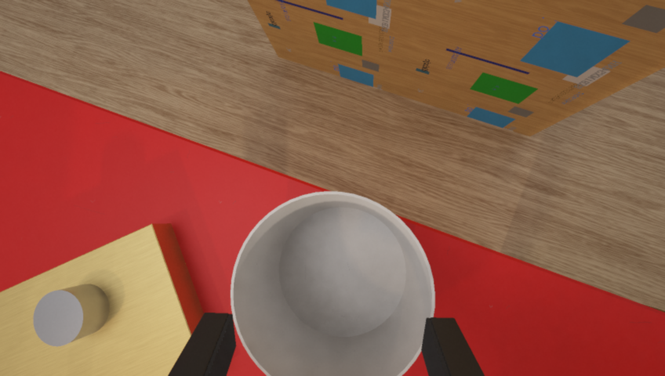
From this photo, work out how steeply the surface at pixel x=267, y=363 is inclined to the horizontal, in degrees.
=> Roughly 89 degrees.
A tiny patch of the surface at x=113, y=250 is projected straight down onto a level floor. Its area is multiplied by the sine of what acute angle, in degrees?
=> Roughly 90 degrees.
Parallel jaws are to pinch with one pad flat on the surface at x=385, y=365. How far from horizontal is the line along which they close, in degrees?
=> Roughly 2 degrees.
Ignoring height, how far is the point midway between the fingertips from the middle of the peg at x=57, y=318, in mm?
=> Roughly 167mm.
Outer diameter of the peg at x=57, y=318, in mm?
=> Roughly 32mm.
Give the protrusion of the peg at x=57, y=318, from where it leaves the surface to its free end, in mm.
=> Roughly 21mm.
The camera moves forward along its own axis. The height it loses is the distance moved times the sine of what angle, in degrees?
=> Roughly 82 degrees.
